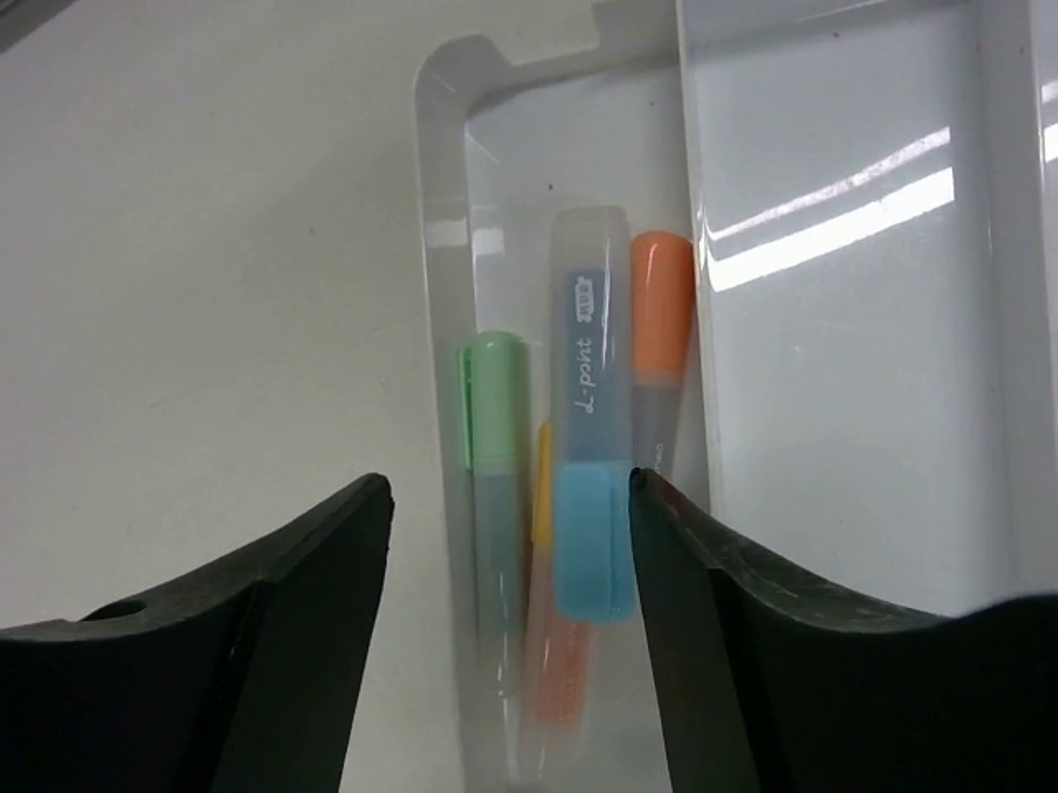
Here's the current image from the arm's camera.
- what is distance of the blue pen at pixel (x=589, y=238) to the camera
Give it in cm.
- 20.8cm
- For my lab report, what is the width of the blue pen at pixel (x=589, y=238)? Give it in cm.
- 2.2cm
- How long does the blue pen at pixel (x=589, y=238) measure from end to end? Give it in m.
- 0.127m
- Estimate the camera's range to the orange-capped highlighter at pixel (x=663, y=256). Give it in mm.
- 190mm
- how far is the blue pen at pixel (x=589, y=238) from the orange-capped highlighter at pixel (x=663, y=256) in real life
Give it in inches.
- 1.1in
